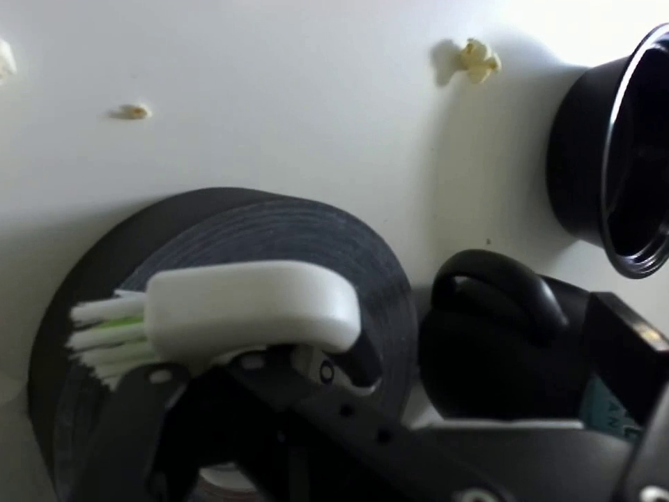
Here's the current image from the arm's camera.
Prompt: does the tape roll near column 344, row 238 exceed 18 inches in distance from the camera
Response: No.

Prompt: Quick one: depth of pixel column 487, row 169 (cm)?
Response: Approximately 32.4 centimeters.

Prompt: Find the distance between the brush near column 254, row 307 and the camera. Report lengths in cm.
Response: Approximately 12.0 centimeters.

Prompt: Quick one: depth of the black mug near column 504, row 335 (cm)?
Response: Approximately 24.7 centimeters.

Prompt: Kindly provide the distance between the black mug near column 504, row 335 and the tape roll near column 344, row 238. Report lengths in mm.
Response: Approximately 101 millimeters.

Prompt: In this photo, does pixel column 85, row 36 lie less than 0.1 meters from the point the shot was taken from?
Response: No.

